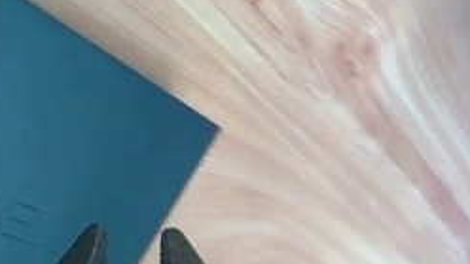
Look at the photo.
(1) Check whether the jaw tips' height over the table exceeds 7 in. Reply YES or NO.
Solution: NO
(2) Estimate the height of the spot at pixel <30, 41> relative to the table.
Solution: approx. 1.0 in
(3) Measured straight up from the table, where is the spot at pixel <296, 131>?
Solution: approx. 0.0 in
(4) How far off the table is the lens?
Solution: approx. 6.9 in
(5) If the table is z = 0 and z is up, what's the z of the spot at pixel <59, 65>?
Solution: approx. 1.0 in
